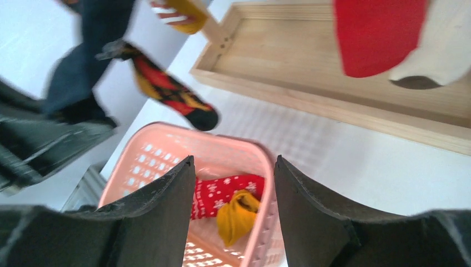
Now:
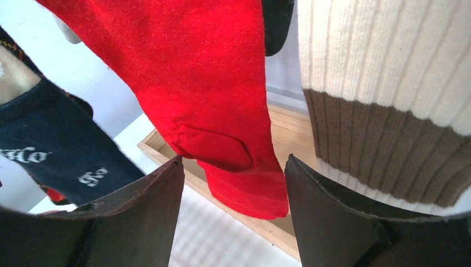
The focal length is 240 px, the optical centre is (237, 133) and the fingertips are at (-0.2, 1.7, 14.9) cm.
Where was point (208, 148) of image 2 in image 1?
out of view
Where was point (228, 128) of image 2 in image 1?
out of view
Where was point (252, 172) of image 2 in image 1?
out of view
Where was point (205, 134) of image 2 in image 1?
out of view
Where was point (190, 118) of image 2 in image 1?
out of view
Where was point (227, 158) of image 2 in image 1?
out of view
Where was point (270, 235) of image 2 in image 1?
[339, 110]
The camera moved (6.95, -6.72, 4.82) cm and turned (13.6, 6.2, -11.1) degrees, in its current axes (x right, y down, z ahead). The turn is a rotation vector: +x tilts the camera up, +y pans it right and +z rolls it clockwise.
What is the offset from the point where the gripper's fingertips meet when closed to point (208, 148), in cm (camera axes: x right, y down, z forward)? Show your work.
Match in image 1: out of view, so can't triangulate
Depth by eye ≈ 14.1 cm
Right of the camera = (x − centre x) × depth ÷ focal length = (208 − 237) × 14.1 ÷ 240 = -1.7 cm
Down from the camera = (y − centre y) × depth ÷ focal length = (148 − 133) × 14.1 ÷ 240 = 0.9 cm
Offset = (right, down, depth) − fingertips = (-1.7, 0.9, 14.1) − (-0.2, 1.7, 14.9) = (-1.5, -0.8, -0.8) cm
Between the fingers? maybe
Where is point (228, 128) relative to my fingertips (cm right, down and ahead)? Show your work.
Match in image 1: out of view, so can't triangulate
Depth by eye ≈ 13.0 cm
Right of the camera = (x − centre x) × depth ÷ focal length = (228 − 237) × 13.0 ÷ 240 = -0.5 cm
Down from the camera = (y − centre y) × depth ÷ focal length = (128 − 133) × 13.0 ÷ 240 = -0.3 cm
Offset = (right, down, depth) − fingertips = (-0.5, -0.3, 13.0) − (-0.2, 1.7, 14.9) = (-0.3, -2.0, -1.9) cm
Between the fingers? no
